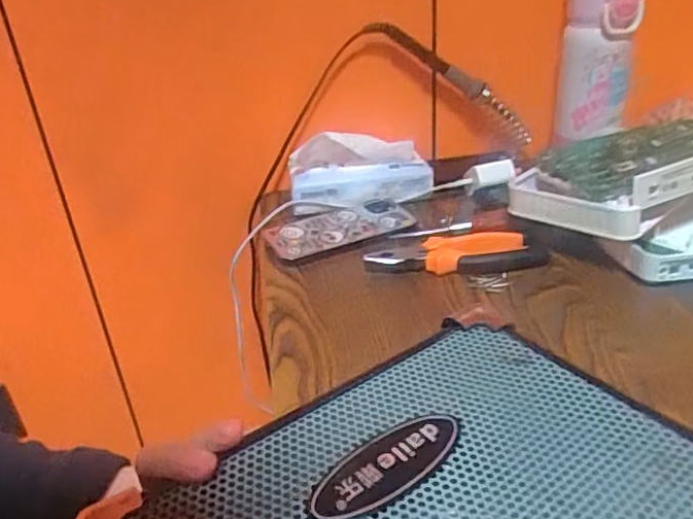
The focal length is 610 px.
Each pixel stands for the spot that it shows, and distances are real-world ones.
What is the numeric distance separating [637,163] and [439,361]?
12.00 inches

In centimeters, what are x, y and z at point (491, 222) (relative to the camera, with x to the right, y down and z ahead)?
(12.9, -3.2, 54.3)

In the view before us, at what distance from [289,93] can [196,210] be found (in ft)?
1.04

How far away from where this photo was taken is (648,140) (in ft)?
1.68

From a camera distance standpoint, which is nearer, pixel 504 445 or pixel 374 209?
pixel 504 445

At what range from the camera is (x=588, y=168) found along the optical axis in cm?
49.3

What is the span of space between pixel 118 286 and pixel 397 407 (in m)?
0.72

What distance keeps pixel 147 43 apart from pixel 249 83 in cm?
11.8

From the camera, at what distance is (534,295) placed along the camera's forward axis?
481 mm

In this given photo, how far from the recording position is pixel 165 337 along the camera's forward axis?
0.93m

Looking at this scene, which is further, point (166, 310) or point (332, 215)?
point (166, 310)

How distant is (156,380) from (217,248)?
326mm

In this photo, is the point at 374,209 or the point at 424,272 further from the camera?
the point at 374,209

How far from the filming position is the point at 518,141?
2.167ft

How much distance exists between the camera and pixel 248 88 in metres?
0.51

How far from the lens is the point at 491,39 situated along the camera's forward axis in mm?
586

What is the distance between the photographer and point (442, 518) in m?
0.21

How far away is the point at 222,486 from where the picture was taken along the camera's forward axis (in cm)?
23.4

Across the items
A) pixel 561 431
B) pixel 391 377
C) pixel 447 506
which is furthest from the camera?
pixel 391 377

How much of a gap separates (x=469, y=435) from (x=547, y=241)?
299 mm

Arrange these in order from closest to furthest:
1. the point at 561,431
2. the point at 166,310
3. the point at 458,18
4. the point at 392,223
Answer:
the point at 561,431
the point at 458,18
the point at 392,223
the point at 166,310

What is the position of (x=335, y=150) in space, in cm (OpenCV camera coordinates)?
(-1.2, -11.3, 63.7)

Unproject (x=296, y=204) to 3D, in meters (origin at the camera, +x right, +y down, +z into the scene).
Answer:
(-0.052, -0.057, 0.638)
